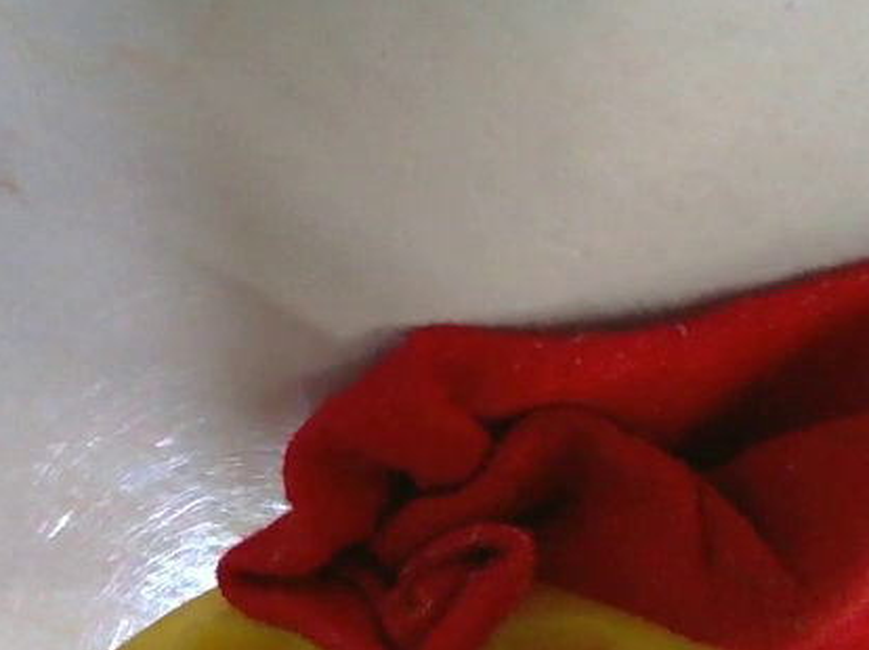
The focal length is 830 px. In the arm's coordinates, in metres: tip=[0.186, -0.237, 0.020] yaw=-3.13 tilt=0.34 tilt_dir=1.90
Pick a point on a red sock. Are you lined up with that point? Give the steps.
Red sock: at (670, 491)
Going straight down, the gripper lands at: (407, 541)
Offset right in the image ≈ 0.022 m
Offset up in the image ≈ 0.024 m
Image right, in the arm's axes = (cos(yaw), sin(yaw)) = (cos(-3.13), sin(-3.13)) = (-1.000, -0.012)
Image up, in the arm's axes = (-sin(yaw), cos(yaw)) = (0.012, -1.000)
Move = offset right × image right + offset up × image up = 0.022 × (-1.000, -0.012) + 0.024 × (0.012, -1.000) = (-0.022, -0.024) m
Goal = tip + move = (0.186, -0.237) + (-0.022, -0.024) = (0.164, -0.261) m
Length of the move = √((-0.022)² + (-0.024)²) = 0.033 m
Lined up (within 0.02 m)? 0.033 ≥ 0.02, so no
